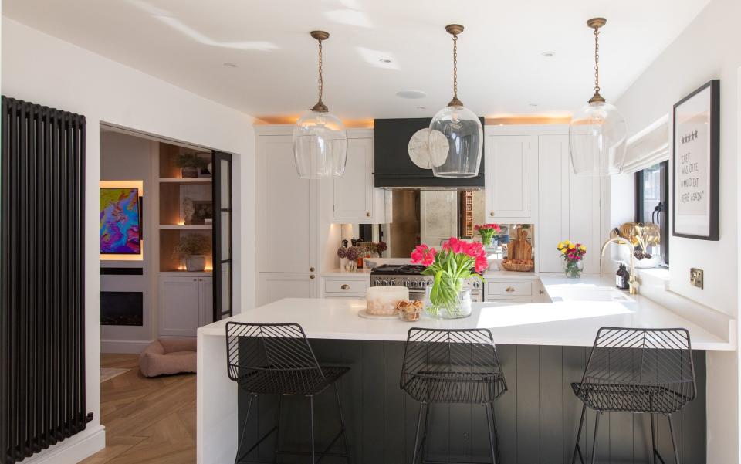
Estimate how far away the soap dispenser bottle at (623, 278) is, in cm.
425.0
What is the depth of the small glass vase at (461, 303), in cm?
298.4
